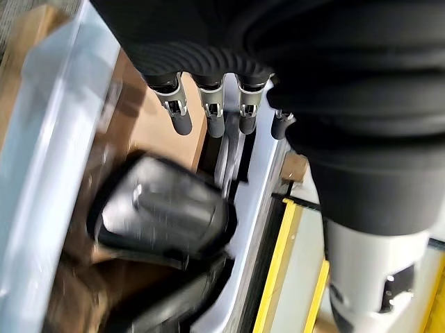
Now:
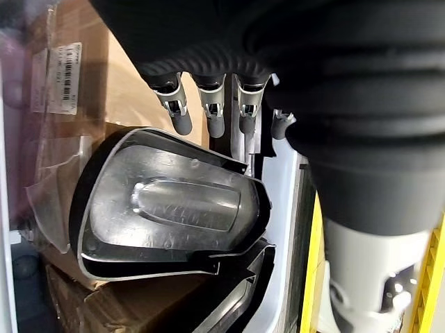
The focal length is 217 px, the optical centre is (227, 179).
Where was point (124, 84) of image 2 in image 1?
[148, 116]
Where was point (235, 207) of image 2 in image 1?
[208, 220]
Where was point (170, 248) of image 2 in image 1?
[152, 241]
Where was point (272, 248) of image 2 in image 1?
[232, 261]
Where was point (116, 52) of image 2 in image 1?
[148, 93]
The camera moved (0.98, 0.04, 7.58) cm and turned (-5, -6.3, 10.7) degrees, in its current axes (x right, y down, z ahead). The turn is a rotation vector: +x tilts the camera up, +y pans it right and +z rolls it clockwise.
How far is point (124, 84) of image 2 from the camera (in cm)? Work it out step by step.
Match in image 1: (148, 116)
Lens distortion: small
Without the rotation = (148, 116) rotated by (5, 6.3, -10.7) degrees = (160, 111)
Shift in x = 160 - 124 = 36 px
Pixels from centre = 160 - 227 = -67 px
Depth = (focal length * move right - pixels from centre * move ahead) / shift = (217 * 0.98 - (-67) * 7.58) / 36 = (212.66 - (-507.86)) / 36 = 720.52 / 36 = 20.0 cm
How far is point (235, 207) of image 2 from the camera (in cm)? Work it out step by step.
Match in image 1: (208, 220)
Lens distortion: small
Without the rotation = (208, 220) rotated by (5, 6.3, -10.7) degrees = (238, 201)
Shift in y = 201 - 207 = -6 px, too small to triangulate
Depth ≈ 30.5 cm
